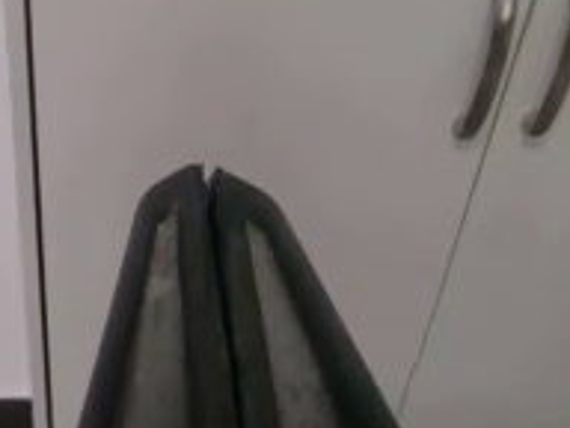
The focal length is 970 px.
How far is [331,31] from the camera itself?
0.431 m

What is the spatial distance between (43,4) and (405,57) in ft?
0.532

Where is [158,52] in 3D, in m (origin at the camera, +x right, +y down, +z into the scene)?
(-0.055, -0.069, 0.417)

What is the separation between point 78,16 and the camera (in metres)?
0.397

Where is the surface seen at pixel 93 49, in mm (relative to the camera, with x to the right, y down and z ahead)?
(-82, -70, 408)

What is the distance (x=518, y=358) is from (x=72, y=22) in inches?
13.74

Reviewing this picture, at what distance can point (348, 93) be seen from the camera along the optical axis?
454 millimetres

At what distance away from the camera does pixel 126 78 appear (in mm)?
422

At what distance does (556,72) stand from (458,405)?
0.809ft

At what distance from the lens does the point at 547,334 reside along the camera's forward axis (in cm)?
59.7

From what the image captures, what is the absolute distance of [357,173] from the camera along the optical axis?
19.17 inches

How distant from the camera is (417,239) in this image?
1.722 feet

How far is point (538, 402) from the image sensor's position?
2.103ft

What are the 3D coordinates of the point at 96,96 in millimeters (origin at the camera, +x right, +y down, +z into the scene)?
(-84, -52, 424)

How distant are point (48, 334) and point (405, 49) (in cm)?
23.5

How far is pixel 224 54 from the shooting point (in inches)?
16.77

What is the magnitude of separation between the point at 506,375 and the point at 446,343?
5.4 cm
